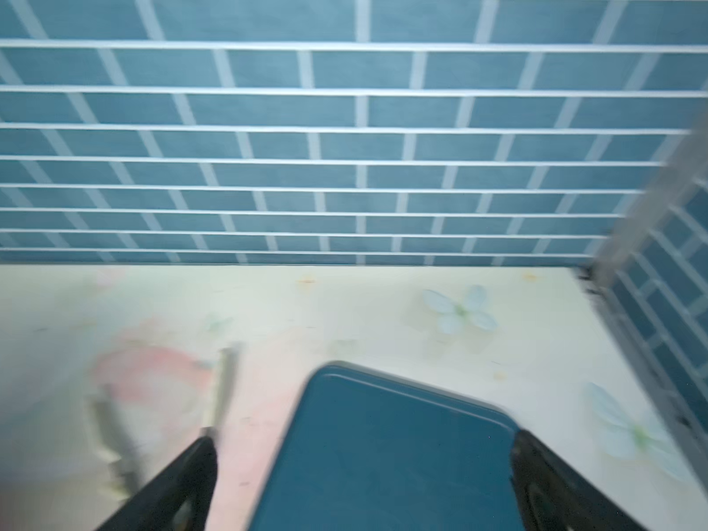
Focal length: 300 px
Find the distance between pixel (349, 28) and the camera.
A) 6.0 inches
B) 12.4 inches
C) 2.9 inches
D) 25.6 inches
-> B)
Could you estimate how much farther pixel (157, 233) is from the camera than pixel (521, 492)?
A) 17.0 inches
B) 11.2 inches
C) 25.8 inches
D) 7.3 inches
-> A)
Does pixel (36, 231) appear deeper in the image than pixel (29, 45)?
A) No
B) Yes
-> B)
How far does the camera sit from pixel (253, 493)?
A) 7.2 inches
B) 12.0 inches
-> B)
